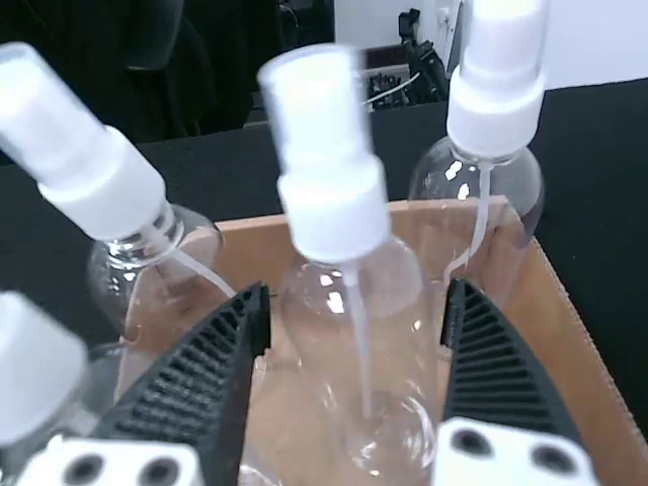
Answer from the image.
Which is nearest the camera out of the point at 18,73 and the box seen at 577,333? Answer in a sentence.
The nearer one is the point at 18,73.

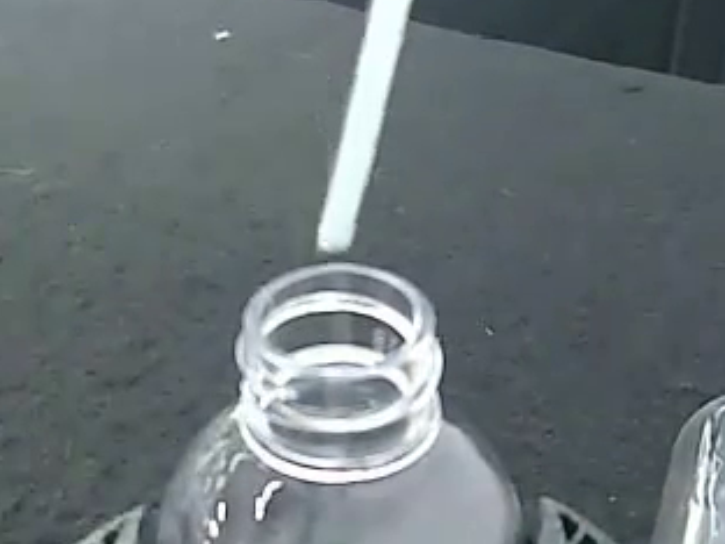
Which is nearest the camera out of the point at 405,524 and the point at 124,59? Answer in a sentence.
The nearer one is the point at 405,524.

